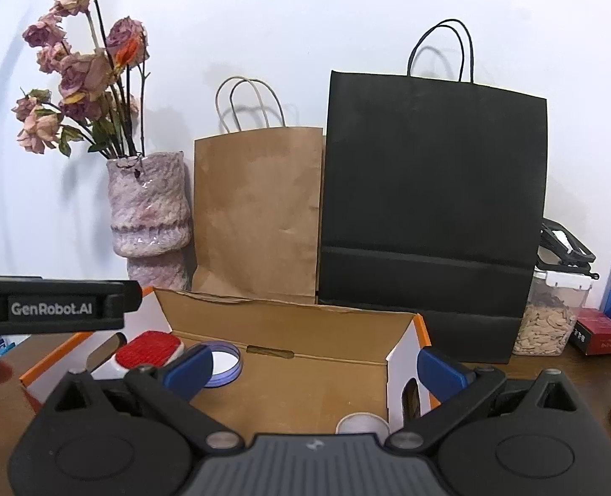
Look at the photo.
The depth at the open cardboard box at pixel x=289, y=319 is 33.8 cm.
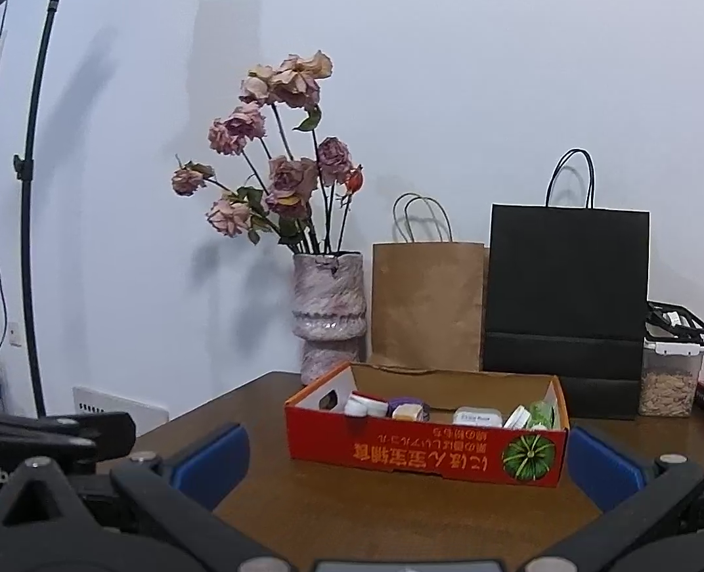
The depth at pixel x=251, y=398 is 79.3 cm.
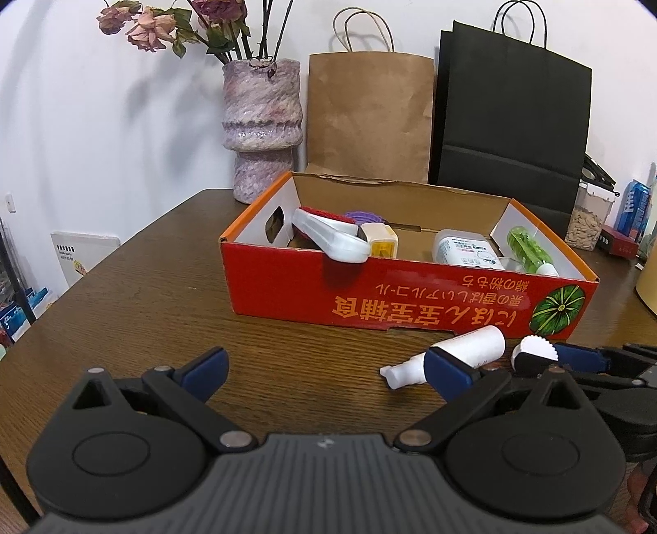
The depth at the cap at pixel x=535, y=349 is 18.5 cm.
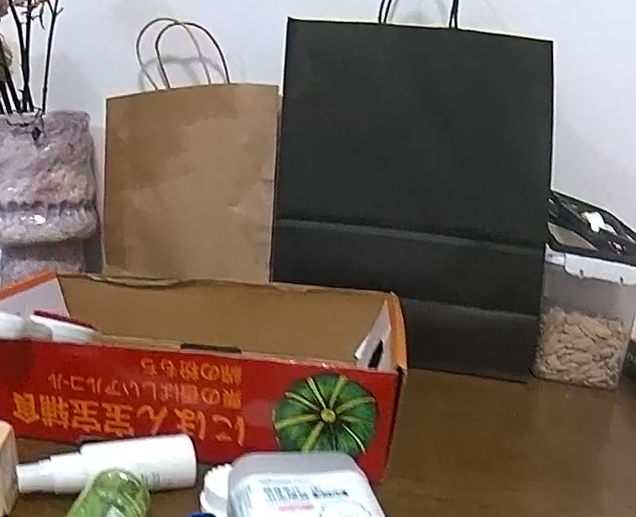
The depth at the white spray bottle at pixel x=127, y=463 is 29.6 cm.
